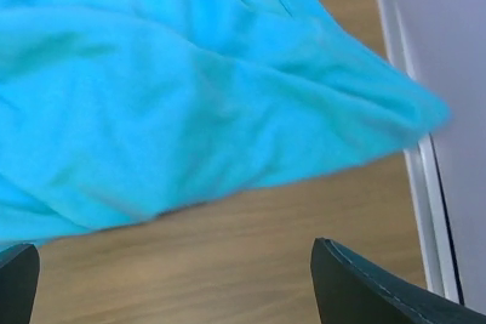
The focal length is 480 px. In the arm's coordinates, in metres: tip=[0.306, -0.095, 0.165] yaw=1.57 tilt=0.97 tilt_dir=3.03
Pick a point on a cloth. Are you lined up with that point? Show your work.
Cloth: at (143, 62)
Going straight down, the gripper lands at: (146, 244)
Error right in the image ≈ -0.002 m
Error up in the image ≈ 0.111 m
Image right, in the arm's axes = (cos(yaw), sin(yaw)) = (cos(1.57), sin(1.57)) = (0.001, 1.000)
Image up, in the arm's axes = (-sin(yaw), cos(yaw)) = (-1.000, 0.001)
Move = error right * image right + error up * image up = -0.002 * (0.001, 1.000) + 0.111 * (-1.000, 0.001) = (-0.111, -0.002) m
Target = tip + move = (0.306, -0.095) + (-0.111, -0.002) = (0.195, -0.097) m
Length of the move = sqrt((-0.111)^2 + (-0.002)^2) = 0.111 m
Lined up (within 0.02 m)? 0.111 >= 0.02, so no
